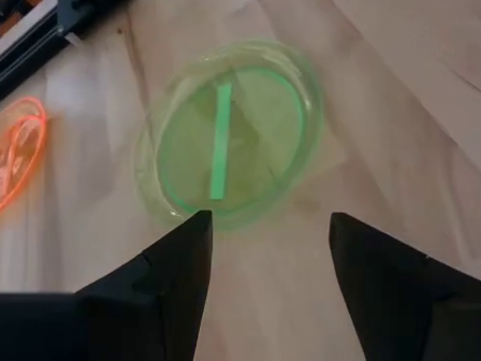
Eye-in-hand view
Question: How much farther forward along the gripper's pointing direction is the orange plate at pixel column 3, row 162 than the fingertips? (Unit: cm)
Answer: Approx. 29.0cm.

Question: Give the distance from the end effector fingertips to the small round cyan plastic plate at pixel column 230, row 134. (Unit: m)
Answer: The gap is 0.159m.

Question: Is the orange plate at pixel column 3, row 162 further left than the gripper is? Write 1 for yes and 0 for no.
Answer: 1

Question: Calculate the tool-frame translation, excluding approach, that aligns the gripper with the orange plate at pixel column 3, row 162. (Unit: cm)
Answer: It's 30.0cm to the left and 7.5cm down in the gripper's frame.

